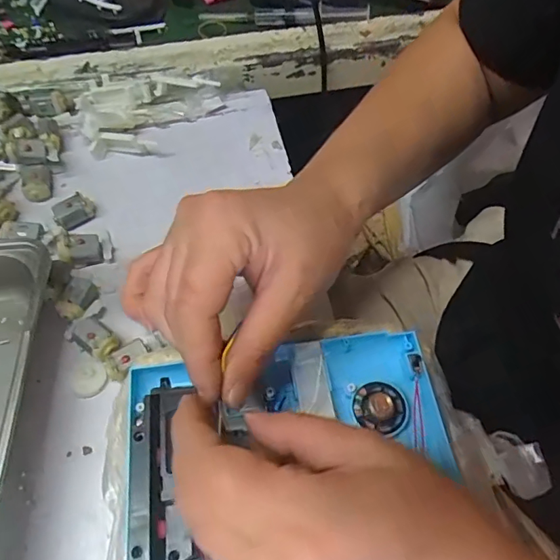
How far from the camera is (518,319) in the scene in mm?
333

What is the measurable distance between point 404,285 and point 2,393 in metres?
0.307

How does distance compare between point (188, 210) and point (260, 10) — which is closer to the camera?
point (188, 210)

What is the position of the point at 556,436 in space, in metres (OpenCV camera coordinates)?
(0.180, 0.102, 0.310)

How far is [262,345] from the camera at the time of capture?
0.689 ft

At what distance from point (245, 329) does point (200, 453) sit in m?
0.059

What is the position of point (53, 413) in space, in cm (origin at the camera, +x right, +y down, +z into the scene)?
(-13.8, 8.2, 29.3)

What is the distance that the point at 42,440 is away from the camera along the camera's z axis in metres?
0.285

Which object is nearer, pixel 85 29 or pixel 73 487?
pixel 73 487

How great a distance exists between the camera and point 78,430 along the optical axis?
0.945 feet

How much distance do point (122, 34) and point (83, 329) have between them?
326 mm

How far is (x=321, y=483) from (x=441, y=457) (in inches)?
4.92

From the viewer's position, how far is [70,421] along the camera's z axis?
0.291 m

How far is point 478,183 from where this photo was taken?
1.868 ft

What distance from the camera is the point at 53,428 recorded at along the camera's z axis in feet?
0.946

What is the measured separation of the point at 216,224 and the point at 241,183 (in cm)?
21.5

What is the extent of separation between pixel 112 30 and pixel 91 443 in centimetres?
40.0

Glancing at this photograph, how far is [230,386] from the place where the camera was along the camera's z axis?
0.205 meters

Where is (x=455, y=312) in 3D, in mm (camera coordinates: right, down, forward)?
(129, 24, 351)

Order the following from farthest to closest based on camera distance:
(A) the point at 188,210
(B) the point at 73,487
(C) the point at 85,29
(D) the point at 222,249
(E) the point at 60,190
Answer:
1. (C) the point at 85,29
2. (E) the point at 60,190
3. (B) the point at 73,487
4. (A) the point at 188,210
5. (D) the point at 222,249

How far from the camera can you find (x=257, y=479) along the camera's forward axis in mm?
153

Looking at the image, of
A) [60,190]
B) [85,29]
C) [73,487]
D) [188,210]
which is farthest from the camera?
[85,29]
